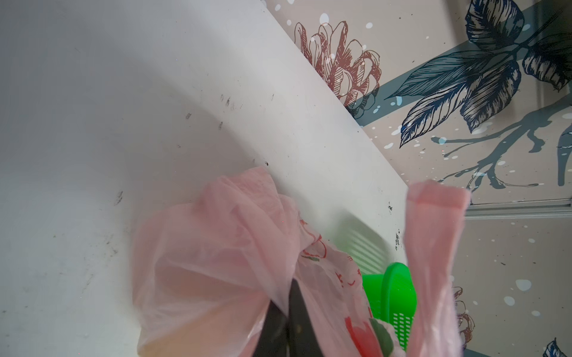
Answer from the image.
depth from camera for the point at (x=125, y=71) I'd estimate 0.205 metres.
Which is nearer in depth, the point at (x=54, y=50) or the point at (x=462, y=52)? The point at (x=54, y=50) sits closer.
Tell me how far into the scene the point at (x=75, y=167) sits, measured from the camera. That's 0.168 metres.
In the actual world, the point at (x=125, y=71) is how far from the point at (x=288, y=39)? The distance is about 0.302 metres.
